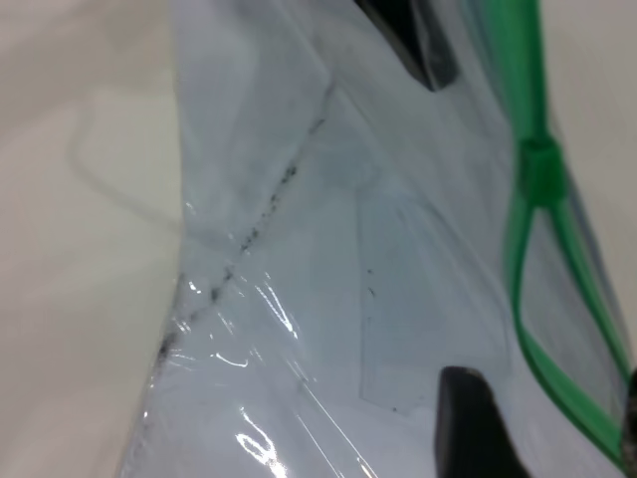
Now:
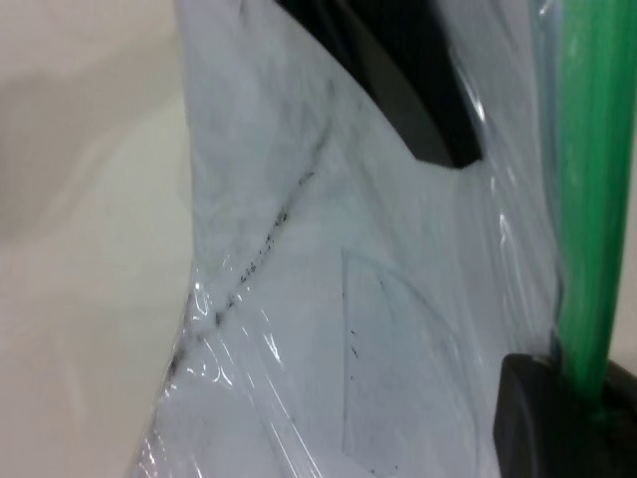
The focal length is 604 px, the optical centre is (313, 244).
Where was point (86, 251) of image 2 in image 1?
out of view
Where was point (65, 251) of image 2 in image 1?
out of view
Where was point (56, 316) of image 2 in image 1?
out of view
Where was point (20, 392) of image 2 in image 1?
out of view
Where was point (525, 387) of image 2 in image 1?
on the gripper
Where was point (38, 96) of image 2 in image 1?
out of view
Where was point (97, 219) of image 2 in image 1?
out of view
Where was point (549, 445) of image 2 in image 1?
on the gripper
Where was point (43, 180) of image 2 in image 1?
out of view
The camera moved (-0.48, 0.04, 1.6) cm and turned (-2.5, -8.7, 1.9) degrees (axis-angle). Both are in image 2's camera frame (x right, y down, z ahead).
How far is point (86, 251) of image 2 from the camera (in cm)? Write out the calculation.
Match in image 1: out of view, so can't triangulate
Estimated depth ≈ 35.1 cm
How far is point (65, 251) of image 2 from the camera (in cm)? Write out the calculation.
Match in image 1: out of view, so can't triangulate
Estimated depth ≈ 35.6 cm
